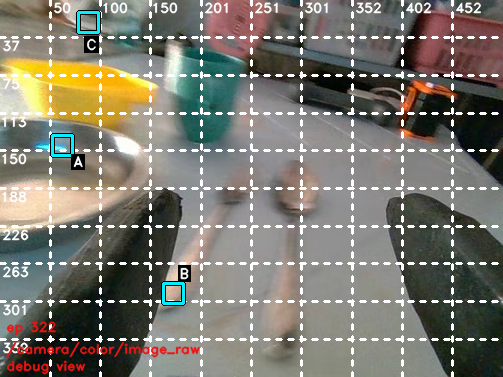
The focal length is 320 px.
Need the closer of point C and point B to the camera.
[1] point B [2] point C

1

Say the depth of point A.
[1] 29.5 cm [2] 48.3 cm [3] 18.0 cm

1

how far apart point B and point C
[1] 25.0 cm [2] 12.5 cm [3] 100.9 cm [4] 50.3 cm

3

